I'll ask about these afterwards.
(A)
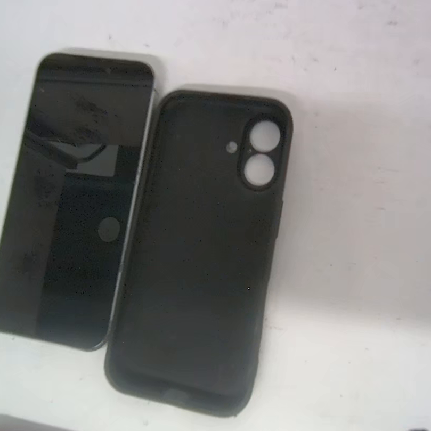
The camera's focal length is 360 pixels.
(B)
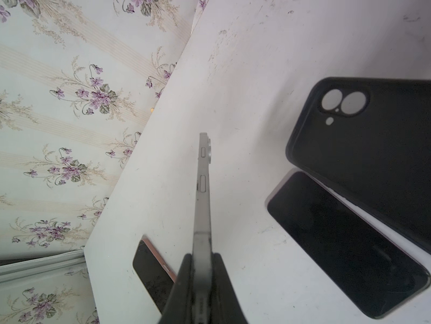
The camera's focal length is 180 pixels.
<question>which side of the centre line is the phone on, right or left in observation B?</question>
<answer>Right</answer>
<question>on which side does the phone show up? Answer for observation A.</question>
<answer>Left</answer>
